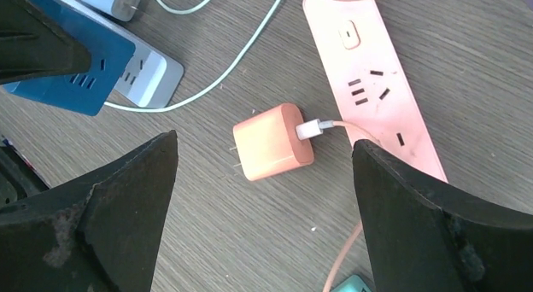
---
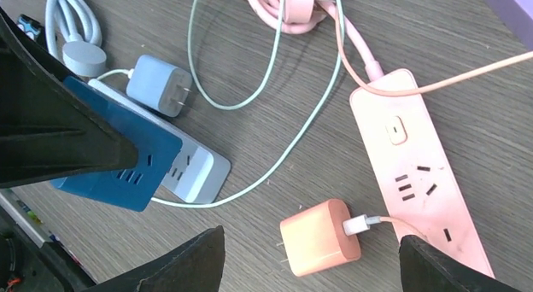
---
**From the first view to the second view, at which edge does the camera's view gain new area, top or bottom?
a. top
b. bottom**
a

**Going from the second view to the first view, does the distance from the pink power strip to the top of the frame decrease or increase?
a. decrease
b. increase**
a

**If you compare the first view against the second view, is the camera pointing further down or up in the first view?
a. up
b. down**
b

